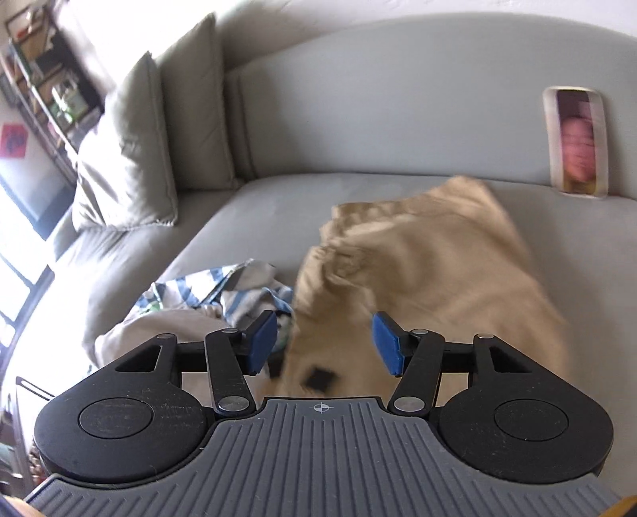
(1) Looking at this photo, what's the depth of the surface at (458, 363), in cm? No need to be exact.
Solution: 8
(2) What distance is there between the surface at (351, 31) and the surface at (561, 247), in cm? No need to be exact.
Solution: 47
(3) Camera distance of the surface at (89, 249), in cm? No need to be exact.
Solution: 80
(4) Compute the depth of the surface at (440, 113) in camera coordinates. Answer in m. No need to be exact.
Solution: 0.40
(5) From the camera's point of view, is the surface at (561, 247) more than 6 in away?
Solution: Yep
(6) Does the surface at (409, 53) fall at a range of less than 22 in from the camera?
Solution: Yep
